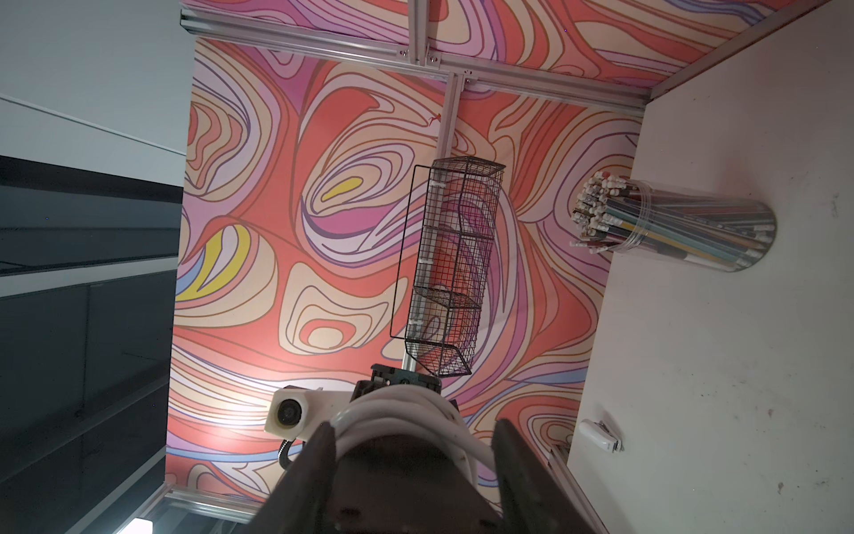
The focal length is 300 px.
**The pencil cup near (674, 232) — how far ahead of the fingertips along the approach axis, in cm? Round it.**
26cm forward.

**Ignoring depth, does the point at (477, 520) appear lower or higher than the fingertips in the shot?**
The point at (477, 520) is lower in the shot.

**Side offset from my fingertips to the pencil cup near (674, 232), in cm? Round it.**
Looks like 30cm right.

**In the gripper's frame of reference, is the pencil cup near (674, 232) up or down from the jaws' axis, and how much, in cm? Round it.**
Go 3cm down.

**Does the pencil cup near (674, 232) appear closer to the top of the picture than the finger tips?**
Yes.

